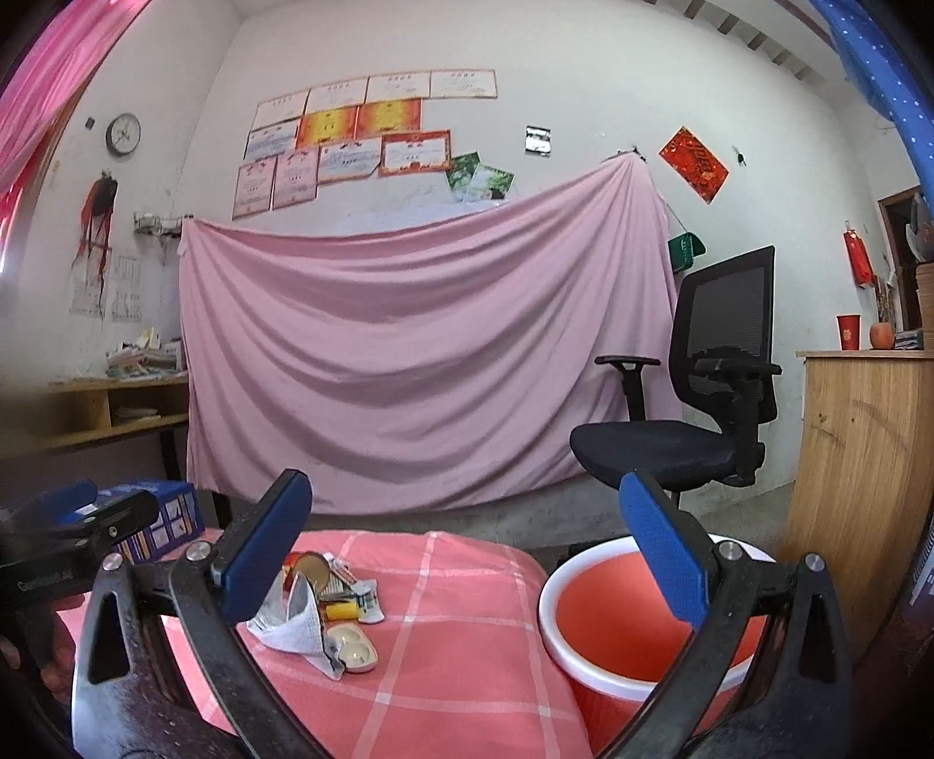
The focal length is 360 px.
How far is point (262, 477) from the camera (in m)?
1.097
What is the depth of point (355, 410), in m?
1.135
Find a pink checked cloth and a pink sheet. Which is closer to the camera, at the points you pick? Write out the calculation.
Pink checked cloth: pixel (465, 681), depth ~ 17.7 cm
Pink sheet: pixel (420, 367), depth ~ 112.7 cm
Compare the depths: 17.7 < 112.7
Closer to the camera: pink checked cloth
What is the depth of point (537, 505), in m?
1.213
